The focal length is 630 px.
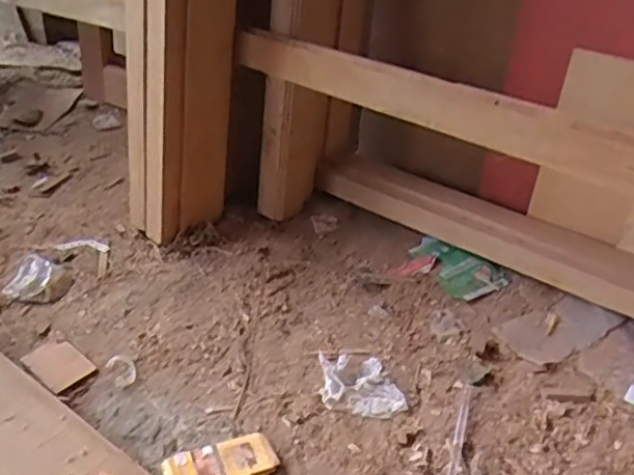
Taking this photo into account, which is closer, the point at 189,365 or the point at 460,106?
the point at 460,106

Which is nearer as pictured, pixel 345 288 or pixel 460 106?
pixel 460 106

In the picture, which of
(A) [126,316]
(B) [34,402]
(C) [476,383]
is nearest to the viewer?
(B) [34,402]

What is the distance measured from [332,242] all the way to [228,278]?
19.5 centimetres

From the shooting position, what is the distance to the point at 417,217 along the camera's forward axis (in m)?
1.069

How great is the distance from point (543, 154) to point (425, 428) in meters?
0.363

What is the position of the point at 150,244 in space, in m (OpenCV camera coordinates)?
(-0.276, 0.011, 1.057)

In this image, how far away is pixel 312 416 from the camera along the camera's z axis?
31.18 inches

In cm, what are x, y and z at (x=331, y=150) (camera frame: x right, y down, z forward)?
(2.6, -15.2, 111.2)

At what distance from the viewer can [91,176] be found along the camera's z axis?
125.9 cm

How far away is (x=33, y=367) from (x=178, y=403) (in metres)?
0.213

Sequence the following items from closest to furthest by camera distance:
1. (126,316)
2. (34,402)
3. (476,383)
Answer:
(34,402) → (476,383) → (126,316)

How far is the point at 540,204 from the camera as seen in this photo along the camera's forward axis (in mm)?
1008

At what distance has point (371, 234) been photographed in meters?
1.110

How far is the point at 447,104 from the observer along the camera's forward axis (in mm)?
789

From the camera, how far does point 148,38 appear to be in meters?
0.906

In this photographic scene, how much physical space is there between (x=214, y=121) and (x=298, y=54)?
18.6cm

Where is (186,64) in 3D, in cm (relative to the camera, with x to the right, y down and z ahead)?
(-19.2, -25.5, 93.6)

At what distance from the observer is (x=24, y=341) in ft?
2.976

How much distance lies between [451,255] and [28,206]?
765 millimetres

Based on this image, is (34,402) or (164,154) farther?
(164,154)

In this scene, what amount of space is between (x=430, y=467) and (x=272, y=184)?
0.542 m

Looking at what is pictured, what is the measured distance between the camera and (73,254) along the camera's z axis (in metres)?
1.065
